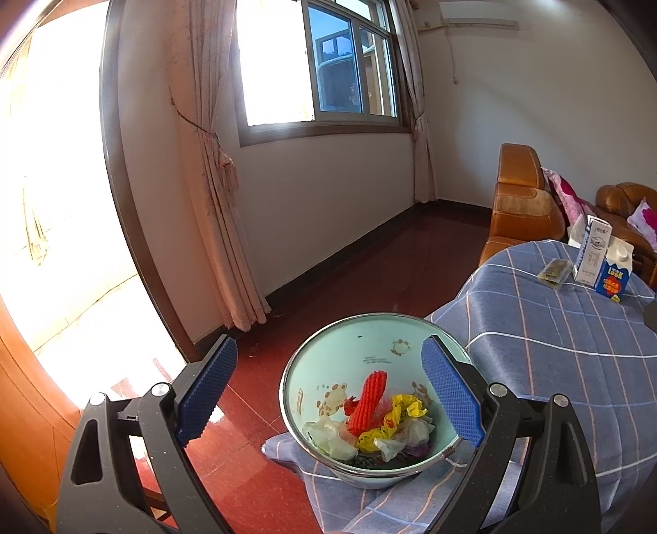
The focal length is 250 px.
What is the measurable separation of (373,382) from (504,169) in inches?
57.23

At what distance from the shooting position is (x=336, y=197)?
5.059 feet

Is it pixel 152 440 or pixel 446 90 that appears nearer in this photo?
pixel 152 440

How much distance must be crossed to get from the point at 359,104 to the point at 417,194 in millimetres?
1187

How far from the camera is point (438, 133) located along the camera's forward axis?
220.4 cm

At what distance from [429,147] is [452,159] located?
0.30 meters

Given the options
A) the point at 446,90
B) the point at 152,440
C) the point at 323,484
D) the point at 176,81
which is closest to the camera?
the point at 152,440

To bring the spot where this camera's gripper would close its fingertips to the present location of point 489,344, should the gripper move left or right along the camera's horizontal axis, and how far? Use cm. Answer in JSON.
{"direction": "right", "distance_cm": 19.2}

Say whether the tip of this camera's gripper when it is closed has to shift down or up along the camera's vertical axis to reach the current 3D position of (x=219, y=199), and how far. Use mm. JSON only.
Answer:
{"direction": "up", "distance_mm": 287}

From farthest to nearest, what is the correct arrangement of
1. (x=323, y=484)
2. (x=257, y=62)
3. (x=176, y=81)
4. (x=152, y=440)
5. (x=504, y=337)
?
(x=257, y=62)
(x=176, y=81)
(x=323, y=484)
(x=504, y=337)
(x=152, y=440)

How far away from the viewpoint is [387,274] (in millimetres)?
1611

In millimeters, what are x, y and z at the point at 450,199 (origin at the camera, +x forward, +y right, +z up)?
(2479, 1332, 768)

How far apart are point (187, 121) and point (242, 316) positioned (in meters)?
0.81

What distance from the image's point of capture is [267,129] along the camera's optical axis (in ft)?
3.36

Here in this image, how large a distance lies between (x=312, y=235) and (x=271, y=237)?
0.30 m

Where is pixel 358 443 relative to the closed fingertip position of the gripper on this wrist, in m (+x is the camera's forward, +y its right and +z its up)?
(0.145, 0.039, -0.194)

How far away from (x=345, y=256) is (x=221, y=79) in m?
1.34

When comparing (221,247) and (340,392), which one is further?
(221,247)

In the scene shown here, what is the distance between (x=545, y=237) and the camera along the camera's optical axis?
2.894 feet

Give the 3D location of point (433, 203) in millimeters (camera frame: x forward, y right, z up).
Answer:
(2547, 1137, 727)

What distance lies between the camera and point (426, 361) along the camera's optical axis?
104 millimetres

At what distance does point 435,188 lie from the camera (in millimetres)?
2448

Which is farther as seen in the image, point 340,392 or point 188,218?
point 188,218

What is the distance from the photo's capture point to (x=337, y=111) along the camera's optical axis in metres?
1.46

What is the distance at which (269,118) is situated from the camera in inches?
42.76

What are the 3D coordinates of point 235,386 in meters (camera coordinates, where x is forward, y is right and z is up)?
(0.928, -0.392, -0.487)

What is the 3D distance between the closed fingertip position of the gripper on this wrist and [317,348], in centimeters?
20.0
